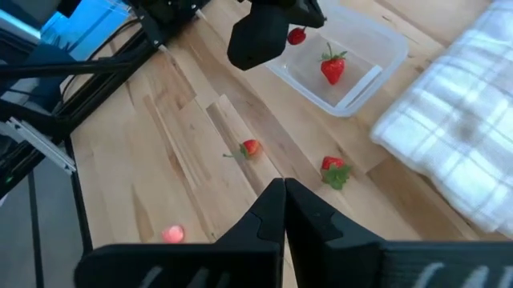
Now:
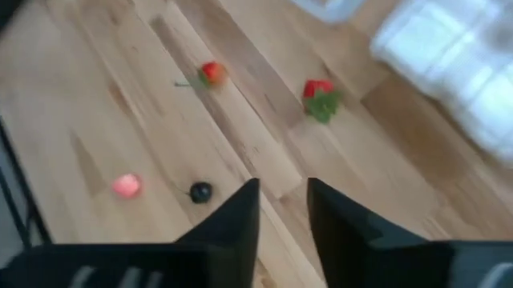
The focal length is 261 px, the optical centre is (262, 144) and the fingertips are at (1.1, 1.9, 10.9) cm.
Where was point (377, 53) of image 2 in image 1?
[375, 139]
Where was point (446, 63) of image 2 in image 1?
[425, 149]
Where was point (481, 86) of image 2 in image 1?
[452, 166]
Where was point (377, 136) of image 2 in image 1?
[380, 202]
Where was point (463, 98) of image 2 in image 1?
[440, 175]
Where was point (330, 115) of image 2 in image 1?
[342, 184]
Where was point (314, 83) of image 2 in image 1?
[330, 159]
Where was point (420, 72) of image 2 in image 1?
[407, 155]
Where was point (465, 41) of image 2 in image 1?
[438, 134]
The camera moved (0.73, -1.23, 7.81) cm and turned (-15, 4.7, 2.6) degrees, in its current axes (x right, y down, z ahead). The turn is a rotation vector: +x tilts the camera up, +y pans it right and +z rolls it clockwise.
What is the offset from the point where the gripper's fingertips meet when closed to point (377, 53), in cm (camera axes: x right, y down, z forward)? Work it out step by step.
Same point in image 1: (375, 139)
Lens distortion: small
Corrected for the turn = (375, 139) rotated by (15, -4.7, -2.6) degrees = (353, 65)
Disparity in x = 353 − 377 = -24 px
Pixels from centre = 353 − 262 = 91 px
Depth = (focal length × move right − pixels from centre × move ahead) ÷ disparity = (261 × 0.73 − 91 × 7.81) ÷ (-24) = (190.53 − 710.71) ÷ (-24) = -520.18 ÷ (-24) = 21.7 cm
Right of the camera = (x − centre x) × depth ÷ focal length = (377 − 262) × 21.7 ÷ 261 = 9.6 cm
Down from the camera = (y − centre y) × depth ÷ focal length = (53 − 144) × 21.7 ÷ 261 = -7.6 cm
From the fingertips = (right, down, depth) − fingertips = (9.6, -7.6, 21.7) − (1.1, 1.9, 10.9) = (8.5, -9.5, 10.8) cm
Between the fingers? no
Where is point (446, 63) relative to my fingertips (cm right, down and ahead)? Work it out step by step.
Same point in image 1: (425, 149)
Lens distortion: small
Corrected for the turn = (425, 149) rotated by (15, -4.7, -2.6) degrees = (400, 74)
Disparity in x = 400 − 446 = -46 px
Pixels from centre = 400 − 262 = 138 px
Depth = (focal length × move right − pixels from centre × move ahead) ÷ disparity = (261 × 0.73 − 138 × 7.81) ÷ (-46) = (190.53 − 1077.78) ÷ (-46) = -887.25 ÷ (-46) = 19.3 cm
Right of the camera = (x − centre x) × depth ÷ focal length = (446 − 262) × 19.3 ÷ 261 = 13.6 cm
Down from the camera = (y − centre y) × depth ÷ focal length = (63 − 144) × 19.3 ÷ 261 = -6.0 cm
From the fingertips = (right, down, depth) − fingertips = (13.6, -6.0, 19.3) − (1.1, 1.9, 10.9) = (12.5, -7.9, 8.4) cm
Between the fingers? no
